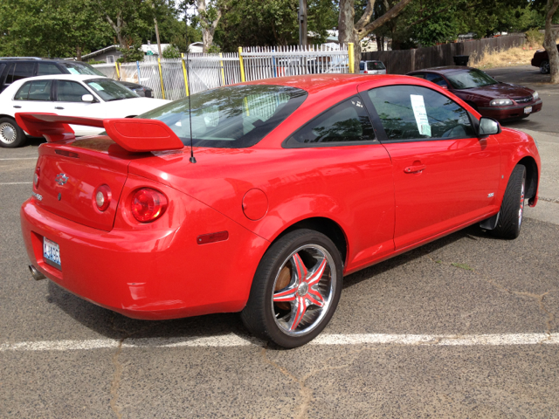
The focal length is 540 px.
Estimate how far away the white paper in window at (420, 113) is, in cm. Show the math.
Endpoints: (415, 94), (426, 136)
Real size ≈ 32.6 cm
Size in pixels = √((426 − 415)² + (136 − 94)²) = 43 px
Depth = focal length × real size ÷ size in pixels = 540 × 32.6 ÷ 43 = 409.4 cm
